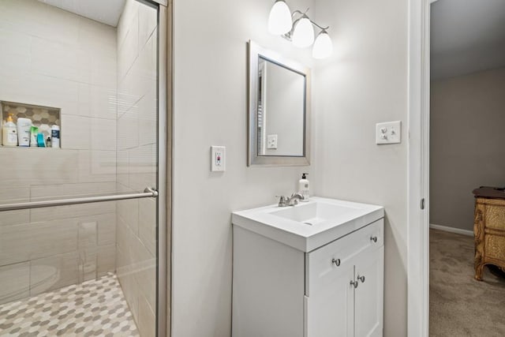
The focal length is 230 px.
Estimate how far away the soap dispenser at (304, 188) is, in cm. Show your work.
Endpoints: (303, 172), (303, 200)
Physical size ≈ 18.5 cm
Size in the image = 200 - 172 = 28 px
Distance from the camera = focal length * physical size / size in the image = 230 * 18.5 / 28 = 152.0 cm
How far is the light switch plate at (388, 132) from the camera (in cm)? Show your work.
Endpoints: (375, 132), (401, 132)
Physical size ≈ 14.8 cm
Size in the image = 401 - 375 = 26 px
Distance from the camera = focal length * physical size / size in the image = 230 * 14.8 / 26 = 130.9 cm
